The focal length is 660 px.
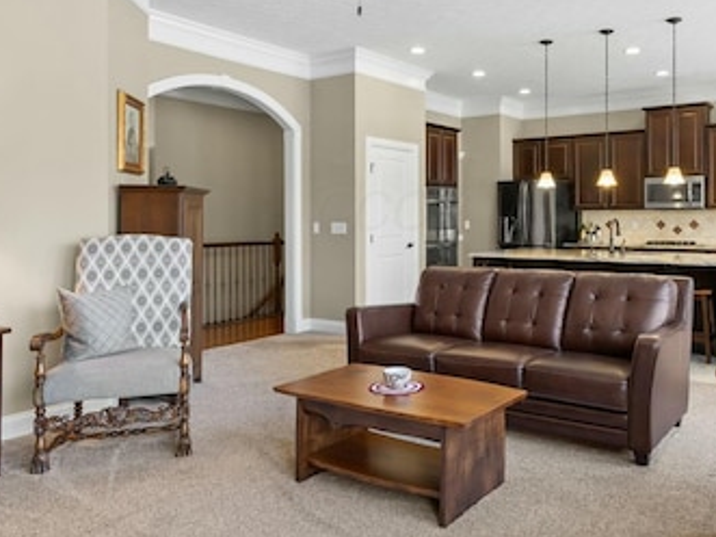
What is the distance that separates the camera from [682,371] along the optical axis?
366cm

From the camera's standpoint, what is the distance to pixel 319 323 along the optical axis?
7206 mm

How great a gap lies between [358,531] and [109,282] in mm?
2285

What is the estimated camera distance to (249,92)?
21.2 ft

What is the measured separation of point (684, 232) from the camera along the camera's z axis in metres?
8.19

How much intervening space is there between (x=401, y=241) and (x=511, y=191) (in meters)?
2.35

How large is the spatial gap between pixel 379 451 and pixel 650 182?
6.39 m

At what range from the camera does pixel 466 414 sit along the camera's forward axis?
108 inches

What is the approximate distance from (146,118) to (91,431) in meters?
2.54

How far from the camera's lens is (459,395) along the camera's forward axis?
304 cm

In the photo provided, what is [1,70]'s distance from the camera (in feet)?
12.8

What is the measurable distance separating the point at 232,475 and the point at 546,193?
6.47 meters

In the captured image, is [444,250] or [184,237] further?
[444,250]

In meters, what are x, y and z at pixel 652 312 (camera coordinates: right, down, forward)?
(1.74, 0.26, 3.70)

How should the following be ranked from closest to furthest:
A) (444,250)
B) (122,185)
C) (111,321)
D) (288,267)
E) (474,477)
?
(474,477) → (111,321) → (122,185) → (288,267) → (444,250)

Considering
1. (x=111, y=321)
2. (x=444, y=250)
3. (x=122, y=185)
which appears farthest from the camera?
(x=444, y=250)

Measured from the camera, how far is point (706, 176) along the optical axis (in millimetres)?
7642

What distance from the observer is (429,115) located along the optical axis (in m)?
9.01

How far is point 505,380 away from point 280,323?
15.1ft

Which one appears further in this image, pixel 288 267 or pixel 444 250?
pixel 444 250

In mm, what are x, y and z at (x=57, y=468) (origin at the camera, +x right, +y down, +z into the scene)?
(-1442, 964, 3597)

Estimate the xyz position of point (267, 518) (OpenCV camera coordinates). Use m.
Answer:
(-0.35, 1.02, 2.92)

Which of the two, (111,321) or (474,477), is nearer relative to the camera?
(474,477)
